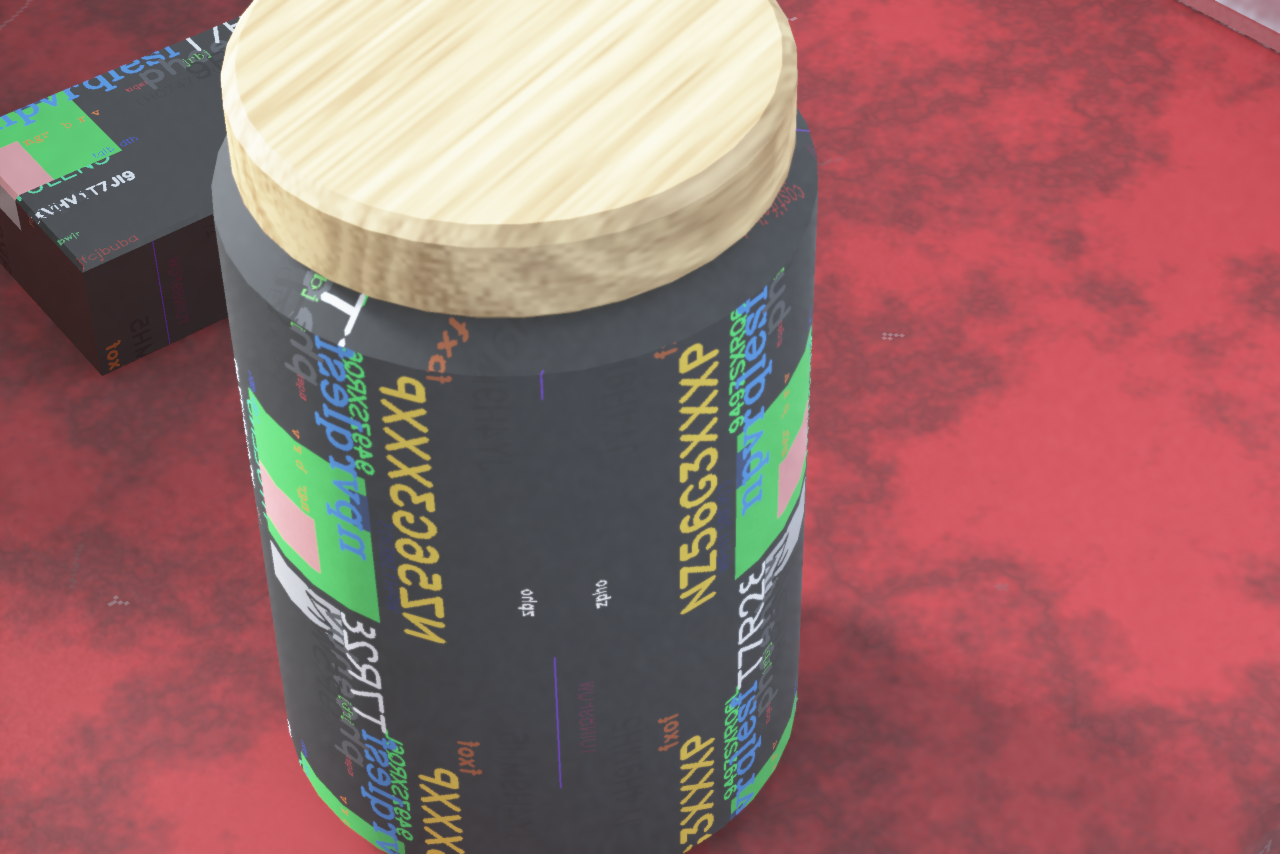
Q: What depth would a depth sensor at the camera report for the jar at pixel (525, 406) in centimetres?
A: 36.0cm.
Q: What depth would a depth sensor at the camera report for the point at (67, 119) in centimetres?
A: 53.0cm.
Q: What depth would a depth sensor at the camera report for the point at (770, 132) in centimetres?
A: 36.1cm.
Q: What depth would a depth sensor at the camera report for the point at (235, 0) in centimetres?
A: 60.1cm.
